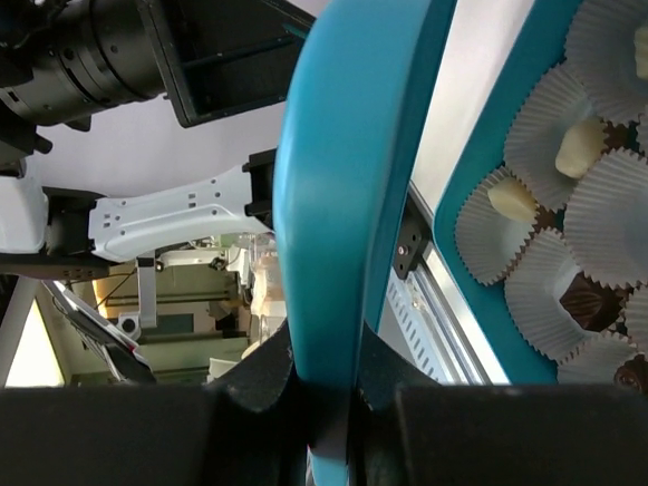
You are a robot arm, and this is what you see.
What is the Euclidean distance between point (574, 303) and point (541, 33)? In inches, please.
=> ~5.7 in.
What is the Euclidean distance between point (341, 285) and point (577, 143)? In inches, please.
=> ~8.7 in.
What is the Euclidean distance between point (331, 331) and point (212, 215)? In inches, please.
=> ~15.1 in.
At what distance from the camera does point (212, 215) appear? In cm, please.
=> ~43.9 cm.
